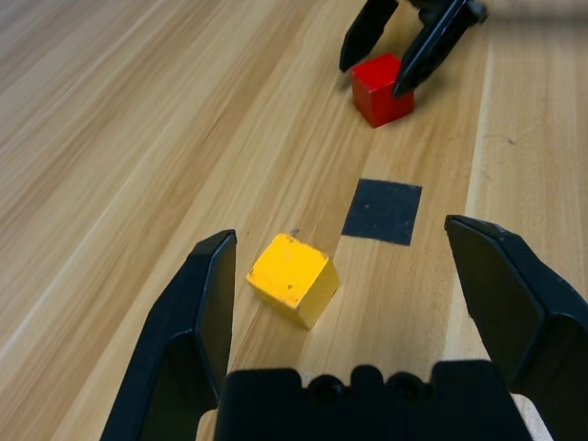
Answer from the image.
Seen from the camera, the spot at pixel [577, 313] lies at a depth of 2.8 inches.
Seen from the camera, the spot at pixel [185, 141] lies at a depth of 14.5 inches.
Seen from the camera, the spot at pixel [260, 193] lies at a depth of 12.2 inches.
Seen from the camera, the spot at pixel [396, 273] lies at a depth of 9.6 inches.
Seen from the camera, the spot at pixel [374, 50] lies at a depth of 15.5 inches.
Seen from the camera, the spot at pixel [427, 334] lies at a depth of 8.5 inches.
